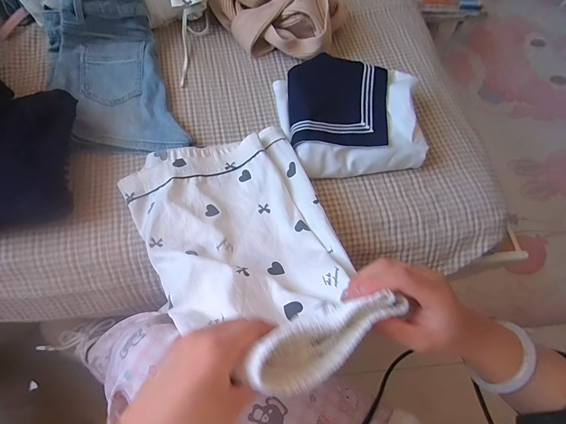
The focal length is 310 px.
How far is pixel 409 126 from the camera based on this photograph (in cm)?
53.8

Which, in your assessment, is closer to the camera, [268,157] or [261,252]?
[261,252]

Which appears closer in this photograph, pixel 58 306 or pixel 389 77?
pixel 58 306

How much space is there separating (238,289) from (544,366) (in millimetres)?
301

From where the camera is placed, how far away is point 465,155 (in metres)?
0.580

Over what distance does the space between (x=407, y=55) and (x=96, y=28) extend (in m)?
0.598

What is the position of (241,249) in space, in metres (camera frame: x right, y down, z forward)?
(-0.060, 0.054, 0.434)

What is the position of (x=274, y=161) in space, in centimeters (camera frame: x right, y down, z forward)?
(-1.7, -8.3, 52.5)

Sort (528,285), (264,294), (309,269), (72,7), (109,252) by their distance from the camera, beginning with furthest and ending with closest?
(528,285), (72,7), (109,252), (309,269), (264,294)

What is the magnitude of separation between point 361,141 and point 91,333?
24.79 inches

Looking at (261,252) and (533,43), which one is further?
(533,43)

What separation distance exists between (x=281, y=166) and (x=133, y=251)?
0.269 m

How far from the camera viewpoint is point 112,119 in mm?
531

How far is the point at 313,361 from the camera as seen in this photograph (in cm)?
24.4

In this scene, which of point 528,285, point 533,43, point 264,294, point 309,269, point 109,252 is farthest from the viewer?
point 533,43

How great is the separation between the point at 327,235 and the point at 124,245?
11.94 inches

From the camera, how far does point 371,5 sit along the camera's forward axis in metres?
0.729

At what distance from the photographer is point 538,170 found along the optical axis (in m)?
1.073

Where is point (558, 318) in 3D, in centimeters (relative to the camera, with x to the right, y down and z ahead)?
(79.8, 31.7, 99.2)

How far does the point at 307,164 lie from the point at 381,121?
0.465 ft

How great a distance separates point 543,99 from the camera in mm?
1158

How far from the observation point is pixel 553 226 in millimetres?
1026

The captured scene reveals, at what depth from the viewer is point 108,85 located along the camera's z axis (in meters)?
0.549
